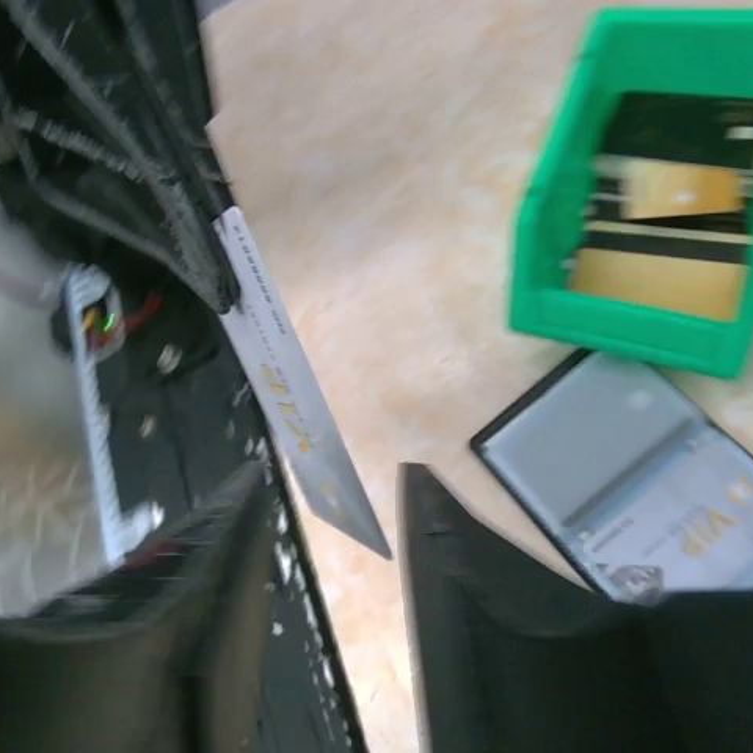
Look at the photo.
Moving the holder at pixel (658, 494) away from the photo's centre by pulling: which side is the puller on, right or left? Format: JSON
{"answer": "right"}
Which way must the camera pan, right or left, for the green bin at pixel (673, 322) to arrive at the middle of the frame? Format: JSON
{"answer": "right"}
